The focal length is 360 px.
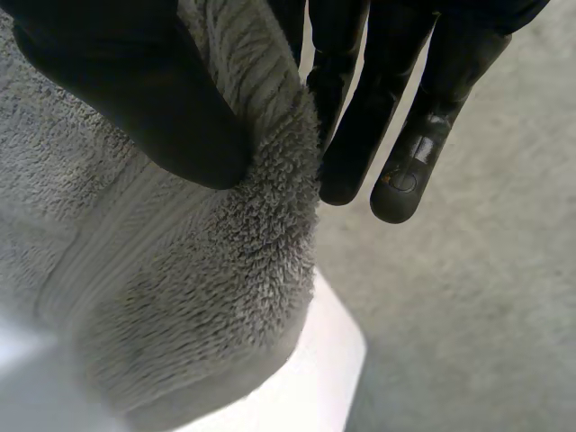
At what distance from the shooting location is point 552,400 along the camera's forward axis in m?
0.689

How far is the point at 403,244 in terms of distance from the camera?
2.368 ft

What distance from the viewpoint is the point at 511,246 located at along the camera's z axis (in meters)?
0.651

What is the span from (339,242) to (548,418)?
535 mm

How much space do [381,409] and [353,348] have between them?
23.2cm

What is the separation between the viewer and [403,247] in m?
0.723

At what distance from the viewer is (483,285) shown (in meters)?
0.685

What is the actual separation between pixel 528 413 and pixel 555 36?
707 millimetres

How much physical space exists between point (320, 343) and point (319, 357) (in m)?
0.028

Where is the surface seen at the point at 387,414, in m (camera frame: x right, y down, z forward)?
(0.247, 0.485, 0.846)

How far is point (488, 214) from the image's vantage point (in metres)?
0.650

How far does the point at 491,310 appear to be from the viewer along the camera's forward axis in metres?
0.691

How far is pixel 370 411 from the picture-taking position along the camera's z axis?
86.1cm

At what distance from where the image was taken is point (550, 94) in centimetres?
57.4

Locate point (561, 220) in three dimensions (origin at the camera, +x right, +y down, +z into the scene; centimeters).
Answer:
(48.1, 1.4, 61.2)

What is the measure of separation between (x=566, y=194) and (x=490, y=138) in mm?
158

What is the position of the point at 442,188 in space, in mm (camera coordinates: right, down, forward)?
(299, -47, 670)

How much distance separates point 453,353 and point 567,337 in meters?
0.202
